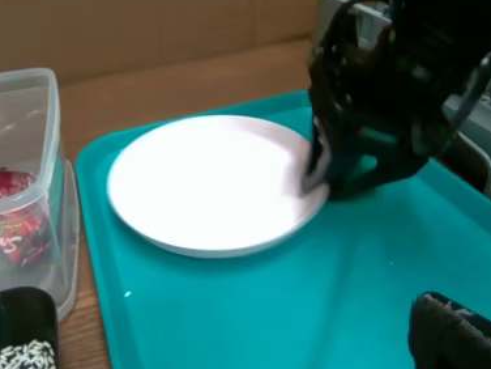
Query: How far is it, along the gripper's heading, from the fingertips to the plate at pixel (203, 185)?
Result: 260 millimetres
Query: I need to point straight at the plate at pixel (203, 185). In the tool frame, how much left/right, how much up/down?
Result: left: 5 millimetres and down: 116 millimetres
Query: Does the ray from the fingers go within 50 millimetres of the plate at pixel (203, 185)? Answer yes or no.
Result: no
